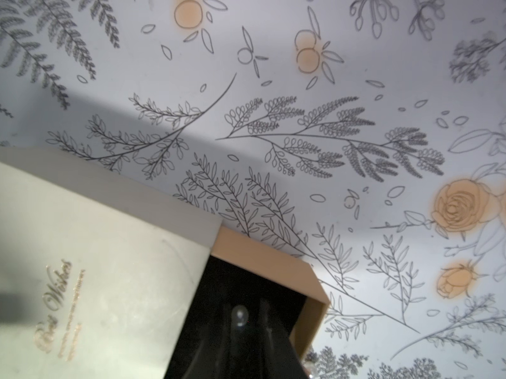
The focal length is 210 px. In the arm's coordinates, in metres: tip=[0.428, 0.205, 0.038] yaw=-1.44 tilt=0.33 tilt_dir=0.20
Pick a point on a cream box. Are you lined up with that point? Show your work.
Cream box: pixel (78, 253)
Going straight down, the gripper lands at: (244, 312)
Offset right in the picture ≈ -0.061 m
Offset up in the picture ≈ 0.031 m
Picture right, in the arm's axes = (cos(yaw), sin(yaw)) = (cos(-1.44), sin(-1.44)) = (0.130, -0.991)
Picture up, in the arm's axes = (-sin(yaw), cos(yaw)) = (0.991, 0.130)
Move = offset right × picture right + offset up × picture up = -0.061 × (0.130, -0.991) + 0.031 × (0.991, 0.130) = (0.023, 0.064) m
New position = tip + move = (0.428, 0.205) + (0.023, 0.064) = (0.451, 0.269) m
Length of the move = √(0.023² + 0.064²) = 0.068 m
Lined up (within 0.02 m)? 0.068 ≥ 0.02, so no
